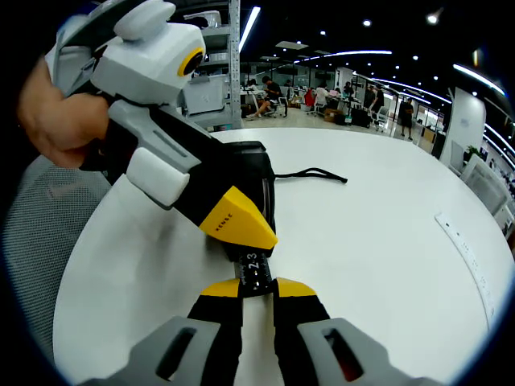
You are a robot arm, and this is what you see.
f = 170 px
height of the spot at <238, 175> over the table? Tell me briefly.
Measured up from the table, the spot at <238, 175> is at 7.4 cm.

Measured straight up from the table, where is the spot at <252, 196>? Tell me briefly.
Measured up from the table, the spot at <252, 196> is at 6.1 cm.

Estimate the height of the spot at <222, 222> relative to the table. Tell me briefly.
Relative to the table, the height of the spot at <222, 222> is 6.0 cm.

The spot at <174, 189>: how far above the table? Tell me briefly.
Relative to the table, the height of the spot at <174, 189> is 8.3 cm.

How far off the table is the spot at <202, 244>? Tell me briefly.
The spot at <202, 244> is 0.0 cm above the table.

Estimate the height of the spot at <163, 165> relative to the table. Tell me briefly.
Measured up from the table, the spot at <163, 165> is at 9.5 cm.

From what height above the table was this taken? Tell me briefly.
The camera is 13.0 cm above the table.

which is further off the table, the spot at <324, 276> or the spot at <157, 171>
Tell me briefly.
The one that's higher is the spot at <157, 171>.

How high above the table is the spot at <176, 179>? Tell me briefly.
The spot at <176, 179> is 8.8 cm above the table.

